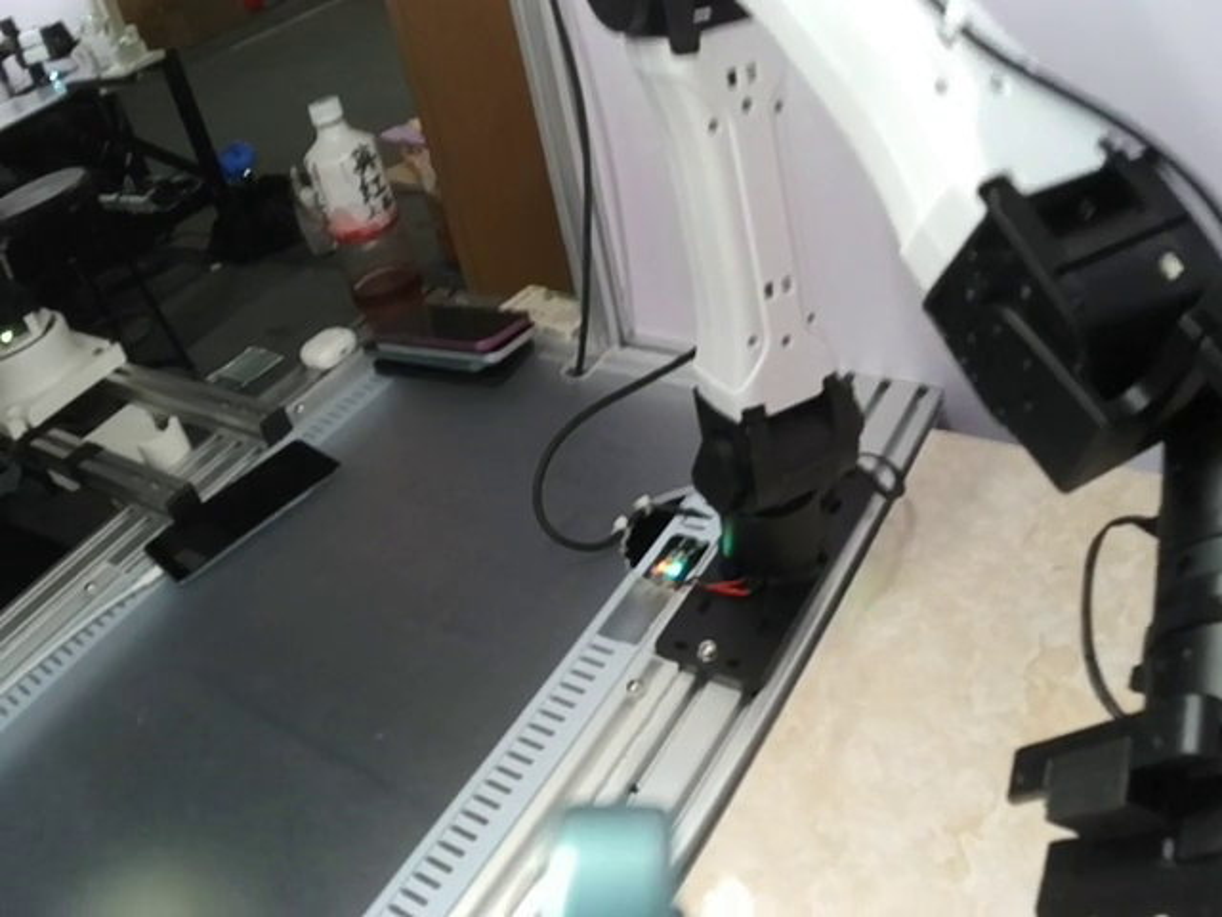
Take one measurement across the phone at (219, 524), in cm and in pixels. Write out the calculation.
Real size ≈ 15.9 cm
Edges: (161, 566), (320, 453)
Apparent size = √((320 - 161)² + (566 - 453)²) = 195 px
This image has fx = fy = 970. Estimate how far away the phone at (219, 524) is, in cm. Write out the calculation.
Distance from the camera = focal length × real size / apparent size = 970 × 15.9 / 195 = 79.1 cm
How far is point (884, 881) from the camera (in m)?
0.436
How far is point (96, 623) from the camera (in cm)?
68.7
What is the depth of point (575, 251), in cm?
80.6
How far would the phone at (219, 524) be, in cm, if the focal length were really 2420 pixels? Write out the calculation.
Distance from the camera = focal length × real size / apparent size = 2420 × 15.9 / 195 = 197.3 cm
